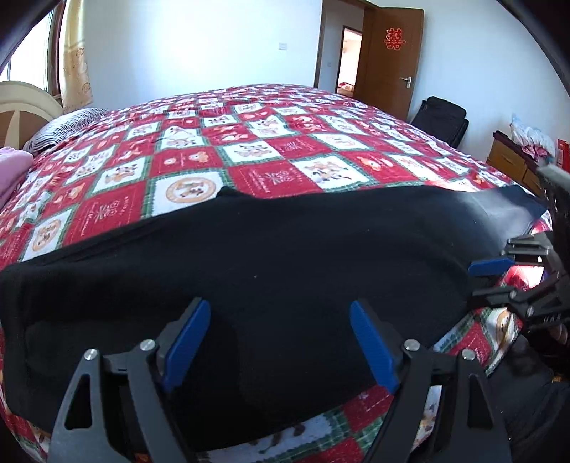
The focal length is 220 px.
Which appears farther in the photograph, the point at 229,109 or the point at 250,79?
the point at 250,79

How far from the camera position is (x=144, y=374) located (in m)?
0.050

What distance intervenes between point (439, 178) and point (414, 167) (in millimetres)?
55

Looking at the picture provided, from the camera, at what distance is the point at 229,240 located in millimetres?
141

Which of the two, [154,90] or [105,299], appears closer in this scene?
[105,299]

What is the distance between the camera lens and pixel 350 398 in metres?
0.097

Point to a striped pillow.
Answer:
(67, 123)

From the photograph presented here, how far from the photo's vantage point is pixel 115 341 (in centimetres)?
8.6

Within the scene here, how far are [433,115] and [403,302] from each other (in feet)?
8.213

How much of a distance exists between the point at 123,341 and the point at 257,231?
0.362ft

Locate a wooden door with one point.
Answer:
[392,53]

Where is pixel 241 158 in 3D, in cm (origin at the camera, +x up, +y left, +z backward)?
(11.4, 5.0, -27.6)

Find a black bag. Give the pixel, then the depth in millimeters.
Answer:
(440, 118), 1474 millimeters

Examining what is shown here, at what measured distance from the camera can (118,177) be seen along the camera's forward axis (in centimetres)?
22.3

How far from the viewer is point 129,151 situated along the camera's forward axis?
0.297 meters

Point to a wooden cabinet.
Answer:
(509, 161)

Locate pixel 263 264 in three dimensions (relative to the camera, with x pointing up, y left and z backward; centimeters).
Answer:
(-1.3, 0.9, -13.3)

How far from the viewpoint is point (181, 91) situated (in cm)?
164.8

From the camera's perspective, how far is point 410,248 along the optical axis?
15.7cm

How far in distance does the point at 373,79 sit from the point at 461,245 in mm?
3014

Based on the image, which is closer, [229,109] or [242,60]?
[229,109]
